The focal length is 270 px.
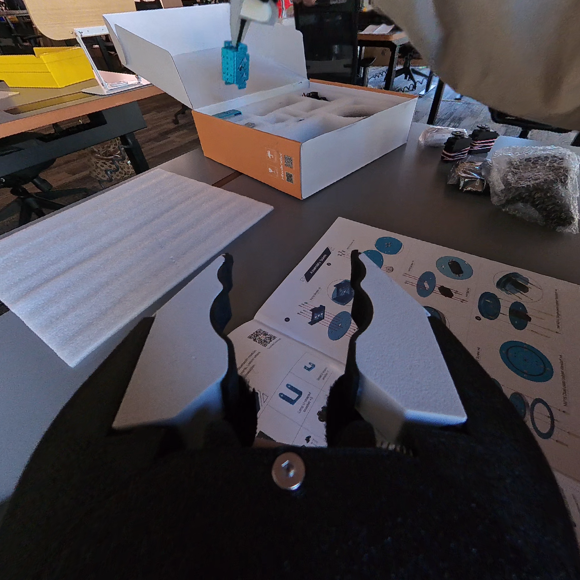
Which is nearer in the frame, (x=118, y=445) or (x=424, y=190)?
(x=118, y=445)

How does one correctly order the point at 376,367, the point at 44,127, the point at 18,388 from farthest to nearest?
the point at 44,127
the point at 18,388
the point at 376,367

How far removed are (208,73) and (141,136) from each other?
2.870 m

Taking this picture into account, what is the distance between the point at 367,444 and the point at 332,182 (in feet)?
1.523

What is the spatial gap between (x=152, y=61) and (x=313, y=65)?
6.657 feet

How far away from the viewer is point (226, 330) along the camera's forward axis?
276 mm

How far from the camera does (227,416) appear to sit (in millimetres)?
84

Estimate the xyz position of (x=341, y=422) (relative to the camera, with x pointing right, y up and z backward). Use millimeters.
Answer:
(37, -93, -196)

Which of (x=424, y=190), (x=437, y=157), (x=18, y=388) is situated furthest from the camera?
(x=437, y=157)

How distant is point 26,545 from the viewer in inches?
1.83

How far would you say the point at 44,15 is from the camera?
0.792 metres

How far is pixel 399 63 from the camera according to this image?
164.71 inches

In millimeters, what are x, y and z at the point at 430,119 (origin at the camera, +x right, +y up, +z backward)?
(1232, 1486, -2310)

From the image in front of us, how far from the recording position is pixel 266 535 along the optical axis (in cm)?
4.4

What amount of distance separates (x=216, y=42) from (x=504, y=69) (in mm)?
748

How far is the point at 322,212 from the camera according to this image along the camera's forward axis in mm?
410

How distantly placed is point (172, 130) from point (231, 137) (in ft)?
10.290

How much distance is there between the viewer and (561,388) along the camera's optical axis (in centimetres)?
22.1

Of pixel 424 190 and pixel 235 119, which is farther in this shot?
pixel 235 119

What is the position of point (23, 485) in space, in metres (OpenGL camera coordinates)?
(-0.050, -0.037, -0.054)

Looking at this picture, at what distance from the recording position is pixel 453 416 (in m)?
0.063

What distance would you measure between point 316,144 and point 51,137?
1050 millimetres
